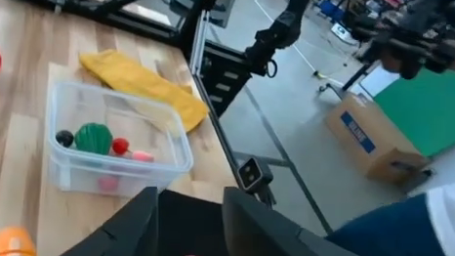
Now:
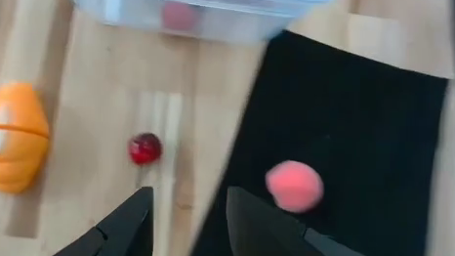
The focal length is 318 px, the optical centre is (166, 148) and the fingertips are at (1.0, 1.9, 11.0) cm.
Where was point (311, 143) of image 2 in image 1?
[194, 247]
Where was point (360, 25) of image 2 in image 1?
[198, 186]
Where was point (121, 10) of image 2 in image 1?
[71, 181]
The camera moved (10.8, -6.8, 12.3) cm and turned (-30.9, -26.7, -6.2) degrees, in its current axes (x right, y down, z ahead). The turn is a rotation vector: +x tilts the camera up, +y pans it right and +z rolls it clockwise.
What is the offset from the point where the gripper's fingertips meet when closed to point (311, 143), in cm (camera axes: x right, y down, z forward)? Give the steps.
In image 1: (194, 247)
Lens distortion: small
Without the rotation = (194, 247) rotated by (30.9, 26.7, 6.2) degrees = (360, 82)
Disparity in y = 82 - 143 = -61 px
Pixels from centre = 82 - 148 = -66 px
Depth = (focal length * move down - pixels from centre * move ahead) / disparity = (318 * (-6.8) - (-66) * 12.3) / (-61) = (-2162.4 - (-811.8)) / (-61) = -1350.6 / (-61) = 22.1 cm
Right of the camera = (x - centre x) * depth / focal length = (311 - 166) * 22.1 / 318 = 10.1 cm
Down from the camera = (y - centre y) * depth / focal length = (143 - 148) * 22.1 / 318 = -0.3 cm
From the fingertips = (right, down, depth) - fingertips = (10.1, -0.3, 22.1) - (1.0, 1.9, 11.0) = (9.1, -2.2, 11.1) cm
Between the fingers? no
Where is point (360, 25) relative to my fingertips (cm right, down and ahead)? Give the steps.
In image 1: (198, 186)
Lens distortion: small, but the point shifts too little to triangulate reliably
Estimated depth: about 26.0 cm
Right of the camera: about 16.1 cm
Down from the camera: about -10.2 cm
From the fingertips = (right, down, depth) - fingertips = (16.1, -10.2, 26.0) - (1.0, 1.9, 11.0) = (15.1, -12.1, 15.0) cm
Between the fingers? no
